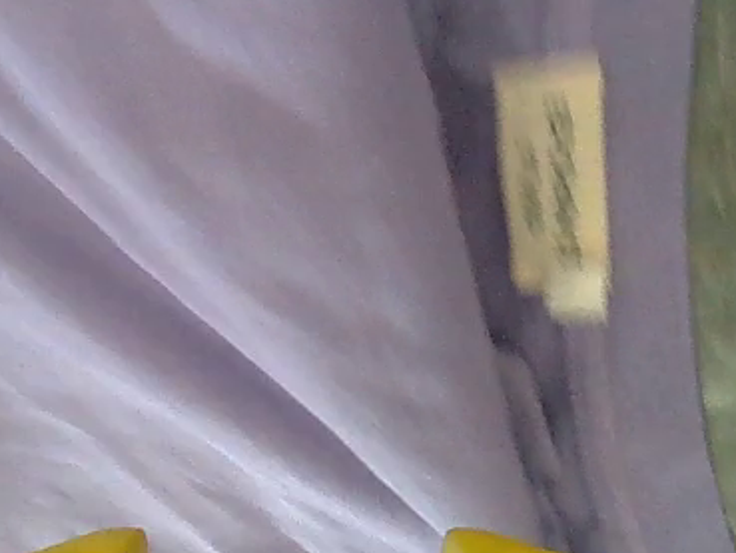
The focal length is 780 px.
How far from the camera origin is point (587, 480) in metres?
0.16

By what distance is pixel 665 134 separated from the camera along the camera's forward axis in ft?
0.43

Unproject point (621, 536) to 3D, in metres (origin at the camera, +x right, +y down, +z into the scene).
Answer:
(0.050, 0.052, 0.161)

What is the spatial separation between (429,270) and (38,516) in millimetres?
147

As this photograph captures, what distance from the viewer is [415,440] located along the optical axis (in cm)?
13.6

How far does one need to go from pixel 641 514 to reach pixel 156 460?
0.11 metres

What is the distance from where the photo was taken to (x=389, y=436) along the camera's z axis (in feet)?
0.45

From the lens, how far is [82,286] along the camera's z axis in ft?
0.56

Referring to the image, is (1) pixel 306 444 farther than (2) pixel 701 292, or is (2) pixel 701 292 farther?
(1) pixel 306 444

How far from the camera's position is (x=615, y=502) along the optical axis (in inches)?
6.22

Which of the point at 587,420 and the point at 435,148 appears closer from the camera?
the point at 435,148

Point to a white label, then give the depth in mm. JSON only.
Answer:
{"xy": [551, 190], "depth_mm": 138}

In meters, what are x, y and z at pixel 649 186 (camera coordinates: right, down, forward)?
(0.046, -0.015, 0.134)

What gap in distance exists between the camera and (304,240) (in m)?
0.13

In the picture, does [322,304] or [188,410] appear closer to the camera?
[322,304]

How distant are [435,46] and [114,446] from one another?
0.12 metres

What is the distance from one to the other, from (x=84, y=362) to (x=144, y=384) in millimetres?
18

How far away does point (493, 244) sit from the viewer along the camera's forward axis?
0.487ft
